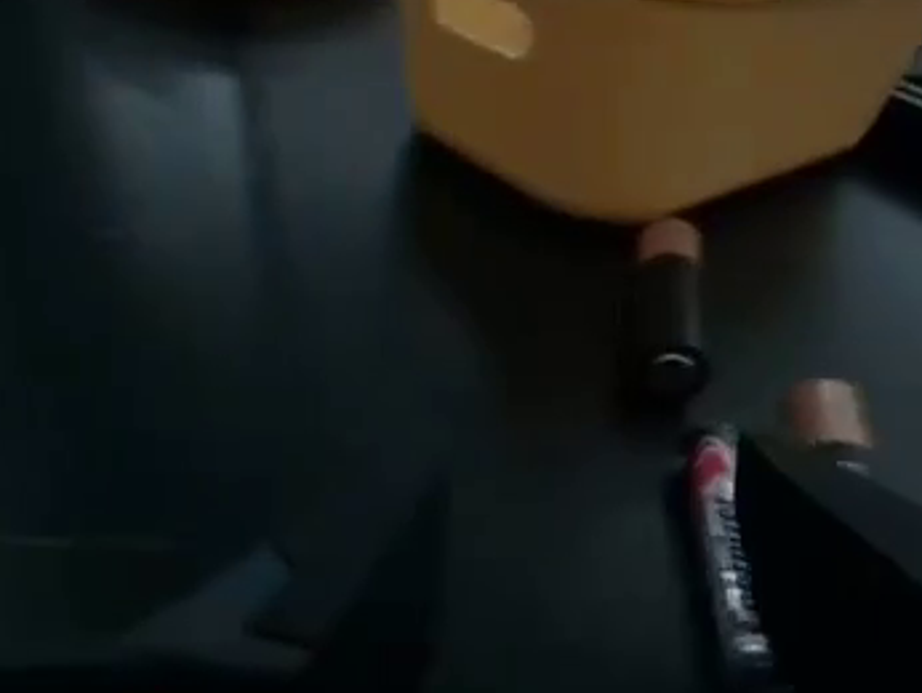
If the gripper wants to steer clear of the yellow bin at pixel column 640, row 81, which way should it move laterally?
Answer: left
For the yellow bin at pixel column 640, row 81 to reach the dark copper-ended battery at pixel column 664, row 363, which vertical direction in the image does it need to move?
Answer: down
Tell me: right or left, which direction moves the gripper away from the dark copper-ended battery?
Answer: left
